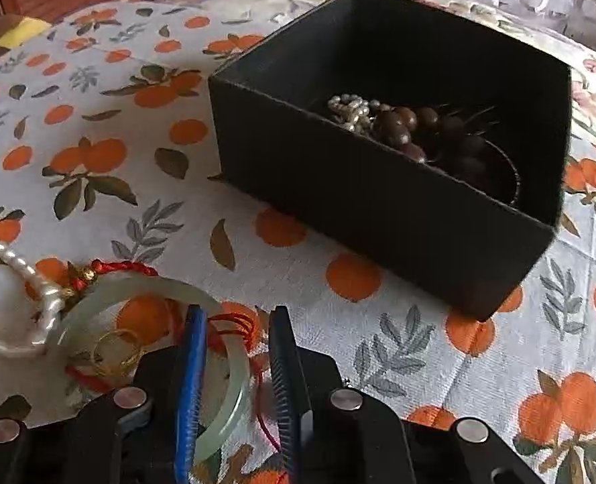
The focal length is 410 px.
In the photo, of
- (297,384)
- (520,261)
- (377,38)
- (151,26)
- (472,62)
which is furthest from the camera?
(151,26)

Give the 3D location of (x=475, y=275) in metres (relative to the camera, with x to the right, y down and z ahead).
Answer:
(0.060, 0.012, 0.130)

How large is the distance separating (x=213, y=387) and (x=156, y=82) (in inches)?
7.70

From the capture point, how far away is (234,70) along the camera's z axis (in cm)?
14.8

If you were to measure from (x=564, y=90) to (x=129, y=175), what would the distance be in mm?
216

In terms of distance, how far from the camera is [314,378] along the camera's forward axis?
93 mm

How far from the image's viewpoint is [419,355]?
141 millimetres

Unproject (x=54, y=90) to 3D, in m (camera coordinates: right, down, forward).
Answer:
(-0.167, -0.105, 0.236)

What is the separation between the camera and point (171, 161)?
0.637 ft

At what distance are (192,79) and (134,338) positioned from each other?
6.65 inches

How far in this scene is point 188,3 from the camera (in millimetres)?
779

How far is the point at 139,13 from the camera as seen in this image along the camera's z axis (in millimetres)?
310

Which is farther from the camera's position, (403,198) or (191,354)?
(403,198)

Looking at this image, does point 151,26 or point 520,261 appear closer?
point 520,261

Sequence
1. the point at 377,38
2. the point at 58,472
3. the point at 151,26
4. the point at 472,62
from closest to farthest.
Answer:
the point at 58,472
the point at 472,62
the point at 377,38
the point at 151,26

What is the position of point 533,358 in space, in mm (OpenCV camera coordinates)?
(94, 46, 139)

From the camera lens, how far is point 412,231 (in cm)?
13.5

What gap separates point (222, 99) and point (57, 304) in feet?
0.343

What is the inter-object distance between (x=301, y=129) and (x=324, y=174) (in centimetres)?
1.8

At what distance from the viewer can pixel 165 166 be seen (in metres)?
0.192

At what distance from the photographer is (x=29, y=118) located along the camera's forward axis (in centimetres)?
21.8

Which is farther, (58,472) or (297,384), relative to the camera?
(297,384)

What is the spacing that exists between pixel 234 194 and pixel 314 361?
0.337 feet
